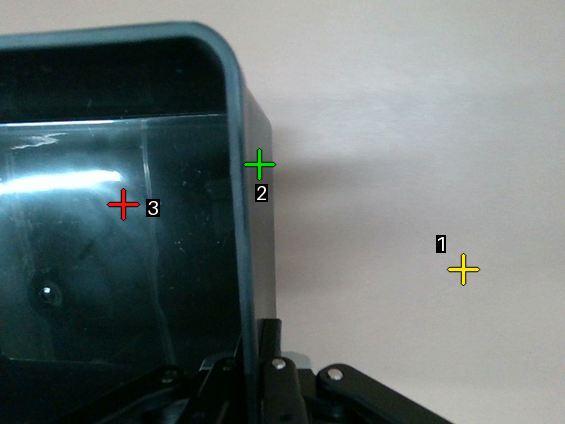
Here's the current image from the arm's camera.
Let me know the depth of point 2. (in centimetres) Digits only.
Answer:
12.1
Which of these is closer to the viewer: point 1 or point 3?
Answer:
point 3
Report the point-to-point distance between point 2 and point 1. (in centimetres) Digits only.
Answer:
25.5
